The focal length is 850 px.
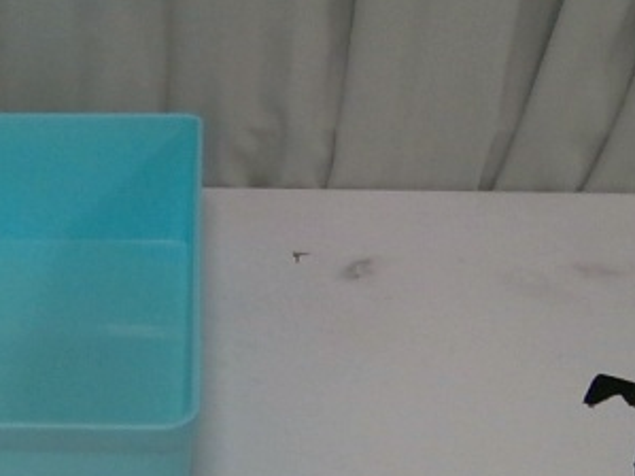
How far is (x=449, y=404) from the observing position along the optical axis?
50.5 centimetres

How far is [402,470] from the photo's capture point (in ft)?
1.50

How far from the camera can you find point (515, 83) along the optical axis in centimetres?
67.2

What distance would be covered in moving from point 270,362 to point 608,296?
255 millimetres

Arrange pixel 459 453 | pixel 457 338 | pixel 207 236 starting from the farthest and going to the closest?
pixel 207 236, pixel 457 338, pixel 459 453

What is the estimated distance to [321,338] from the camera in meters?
0.55

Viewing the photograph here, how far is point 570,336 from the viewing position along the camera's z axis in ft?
1.89

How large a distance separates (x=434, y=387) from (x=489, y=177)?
24.4 centimetres

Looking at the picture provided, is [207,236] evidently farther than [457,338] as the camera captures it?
Yes

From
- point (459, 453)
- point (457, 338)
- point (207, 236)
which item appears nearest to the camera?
point (459, 453)

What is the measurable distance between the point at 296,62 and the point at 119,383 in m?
0.27

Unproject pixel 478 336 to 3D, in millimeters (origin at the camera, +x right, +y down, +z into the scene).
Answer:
(102, 64, 566)

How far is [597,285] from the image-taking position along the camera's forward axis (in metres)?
0.63

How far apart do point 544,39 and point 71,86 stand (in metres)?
0.35

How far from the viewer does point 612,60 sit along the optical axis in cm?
66.7

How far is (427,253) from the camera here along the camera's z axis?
65.0 cm

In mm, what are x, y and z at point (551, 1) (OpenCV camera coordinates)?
(167, -172, 643)

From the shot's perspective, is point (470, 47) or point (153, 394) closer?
point (153, 394)

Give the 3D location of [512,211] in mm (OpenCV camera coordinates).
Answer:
(157, -22, 723)

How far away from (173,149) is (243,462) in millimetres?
226

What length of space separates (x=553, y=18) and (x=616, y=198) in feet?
0.60

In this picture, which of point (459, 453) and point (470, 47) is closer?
point (459, 453)

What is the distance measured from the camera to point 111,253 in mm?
607
